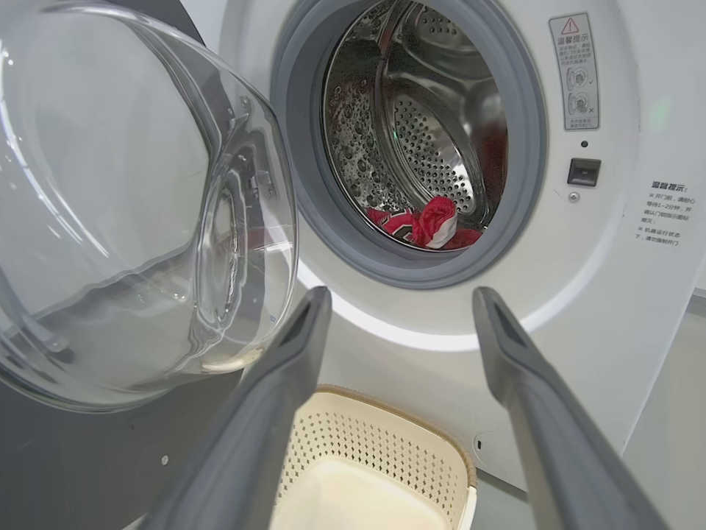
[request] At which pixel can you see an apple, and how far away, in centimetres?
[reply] I can't tell, because I don't see any apple.
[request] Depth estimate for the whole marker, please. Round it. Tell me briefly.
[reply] I can't tell, because I don't see any whole marker.
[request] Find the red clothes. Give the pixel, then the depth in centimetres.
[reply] <424, 224>, 46 cm
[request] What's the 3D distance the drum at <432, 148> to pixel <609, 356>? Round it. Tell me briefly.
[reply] Taking depth into account, the drum at <432, 148> and pixel <609, 356> are 51 cm apart.
